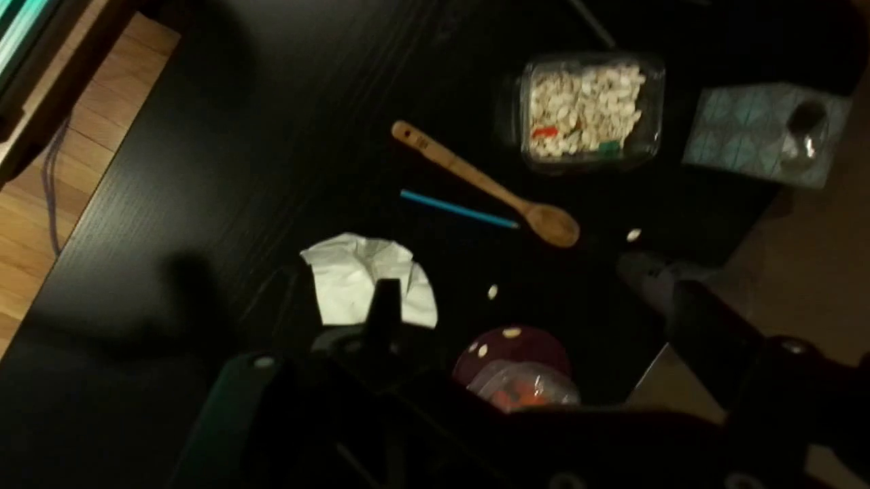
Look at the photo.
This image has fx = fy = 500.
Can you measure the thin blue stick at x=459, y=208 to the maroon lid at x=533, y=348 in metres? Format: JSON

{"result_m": 0.237}

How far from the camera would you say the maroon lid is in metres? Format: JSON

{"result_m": 0.730}

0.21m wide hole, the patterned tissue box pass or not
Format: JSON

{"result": true}

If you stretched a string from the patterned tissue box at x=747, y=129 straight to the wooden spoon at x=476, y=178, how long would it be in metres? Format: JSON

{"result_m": 0.337}

